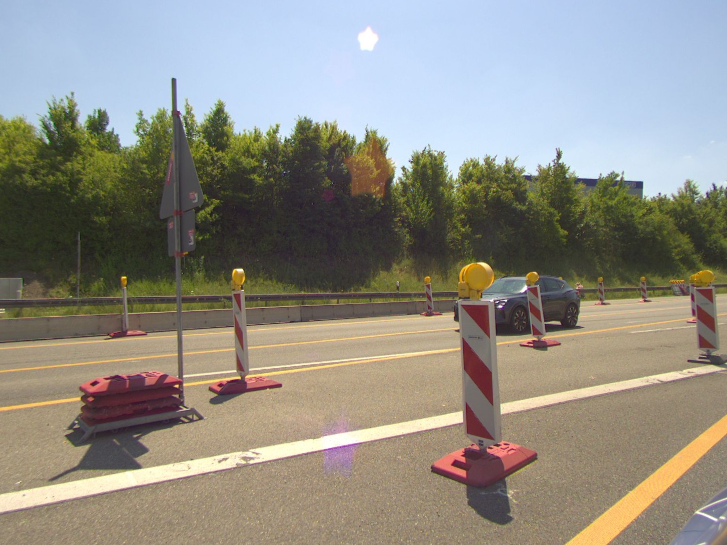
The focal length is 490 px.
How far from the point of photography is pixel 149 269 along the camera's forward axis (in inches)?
968

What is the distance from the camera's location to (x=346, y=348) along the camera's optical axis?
992 centimetres

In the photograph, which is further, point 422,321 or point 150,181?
point 150,181

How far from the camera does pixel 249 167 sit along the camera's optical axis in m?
31.2

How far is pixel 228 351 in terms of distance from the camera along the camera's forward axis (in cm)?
940

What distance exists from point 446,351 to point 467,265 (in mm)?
28620

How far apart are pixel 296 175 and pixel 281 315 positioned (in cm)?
1718

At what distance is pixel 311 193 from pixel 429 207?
10.6 metres

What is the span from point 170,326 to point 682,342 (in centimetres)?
1268

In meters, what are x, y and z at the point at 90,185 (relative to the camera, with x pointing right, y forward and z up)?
(-14.26, 24.39, 4.39)

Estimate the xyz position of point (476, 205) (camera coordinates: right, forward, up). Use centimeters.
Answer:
(930, 4166, 537)

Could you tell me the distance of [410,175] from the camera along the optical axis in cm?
4280

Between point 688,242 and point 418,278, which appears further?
point 688,242

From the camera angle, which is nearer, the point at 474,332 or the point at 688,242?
the point at 474,332

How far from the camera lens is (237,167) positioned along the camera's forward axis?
2992 cm

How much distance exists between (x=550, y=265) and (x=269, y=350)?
37.5 meters

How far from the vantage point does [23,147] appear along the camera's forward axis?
81.2ft

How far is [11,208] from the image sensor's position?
22.8 metres

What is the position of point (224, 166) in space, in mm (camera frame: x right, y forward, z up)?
(-9009, 31010, 6618)

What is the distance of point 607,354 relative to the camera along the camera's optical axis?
938 centimetres

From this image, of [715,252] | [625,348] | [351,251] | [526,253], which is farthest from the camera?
[715,252]

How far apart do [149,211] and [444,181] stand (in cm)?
2336

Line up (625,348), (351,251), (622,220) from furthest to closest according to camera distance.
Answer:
(622,220), (351,251), (625,348)
